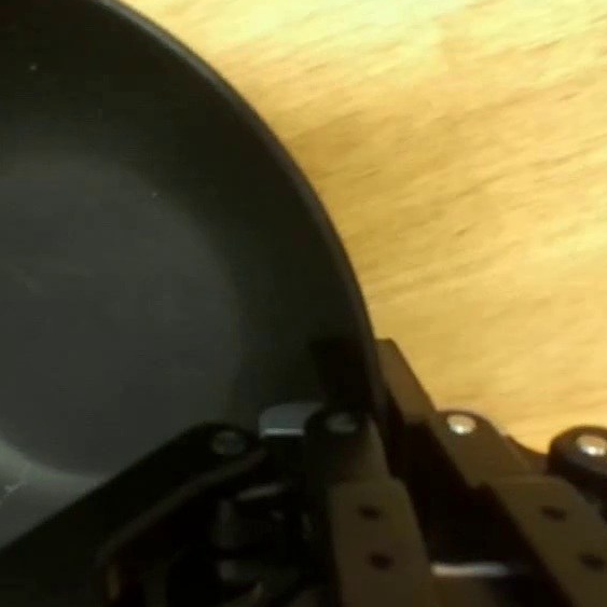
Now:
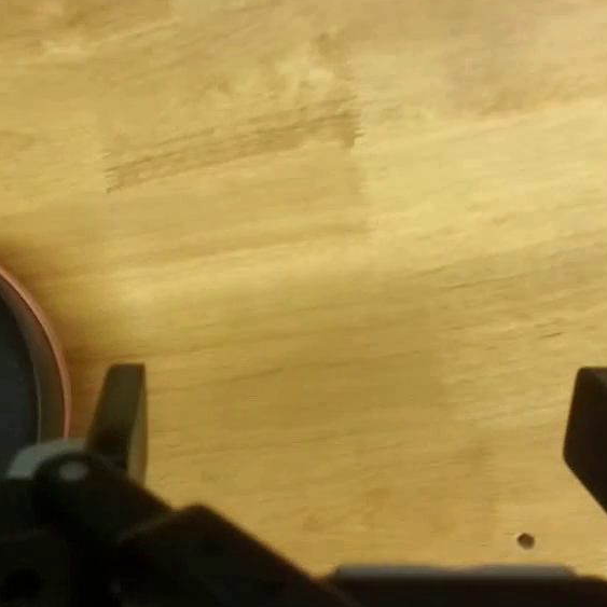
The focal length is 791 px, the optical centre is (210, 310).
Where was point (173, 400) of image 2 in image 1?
out of view
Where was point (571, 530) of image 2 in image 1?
hidden
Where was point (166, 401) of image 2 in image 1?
out of view
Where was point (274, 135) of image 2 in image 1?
out of view
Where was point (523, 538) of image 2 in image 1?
hidden
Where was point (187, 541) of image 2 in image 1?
on the gripper
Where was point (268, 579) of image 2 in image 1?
on the gripper
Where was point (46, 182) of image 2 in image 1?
out of view
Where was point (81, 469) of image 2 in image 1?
on the gripper
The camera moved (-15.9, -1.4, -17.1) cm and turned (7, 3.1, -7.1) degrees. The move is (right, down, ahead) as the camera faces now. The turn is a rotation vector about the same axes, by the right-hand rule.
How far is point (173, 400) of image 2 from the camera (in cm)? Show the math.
Match in image 1: out of view, so can't triangulate
Depth ≈ 42.4 cm
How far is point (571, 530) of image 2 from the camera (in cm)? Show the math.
Match in image 1: hidden, so can't triangulate
Depth ≈ 41.8 cm
